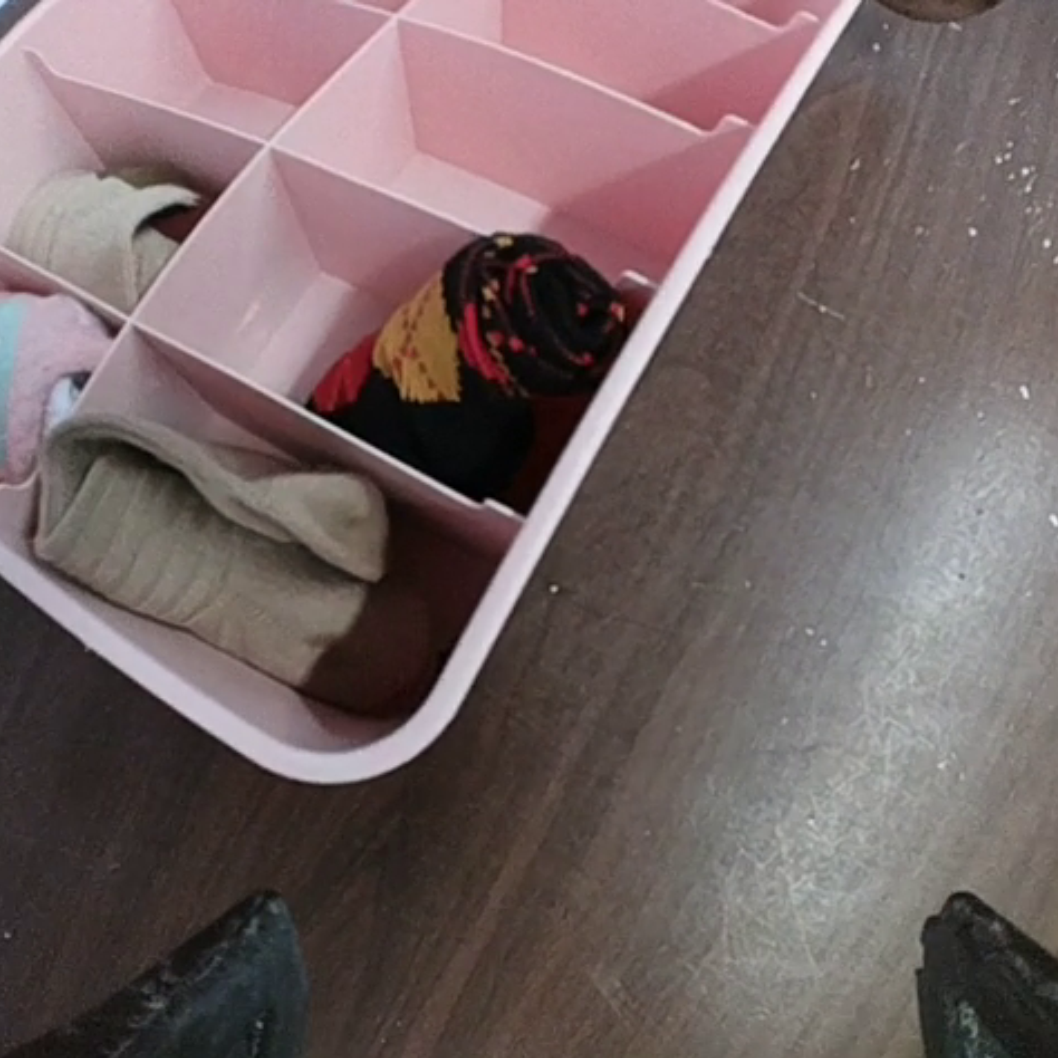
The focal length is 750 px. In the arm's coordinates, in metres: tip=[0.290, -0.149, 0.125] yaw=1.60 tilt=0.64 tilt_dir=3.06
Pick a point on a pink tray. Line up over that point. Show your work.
Pink tray: pixel (369, 135)
Spot straight below the gripper: (577, 824)
Gap right in the picture ≈ -0.070 m
Gap up in the picture ≈ 0.205 m
Picture right, in the arm's axes = (cos(yaw), sin(yaw)) = (cos(1.60), sin(1.60)) = (-0.029, 1.000)
Picture up, in the arm's axes = (-sin(yaw), cos(yaw)) = (-1.000, -0.029)
Move = gap right · picture right + gap up · picture up = -0.070 · (-0.029, 1.000) + 0.205 · (-1.000, -0.029) = (-0.203, -0.076) m
New position = tip + move = (0.290, -0.149) + (-0.203, -0.076) = (0.087, -0.225) m
Length of the move = √((-0.203)² + (-0.076)²) = 0.217 m
Lined up before the move (within 0.02 m)? 0.217 ≥ 0.02, so no
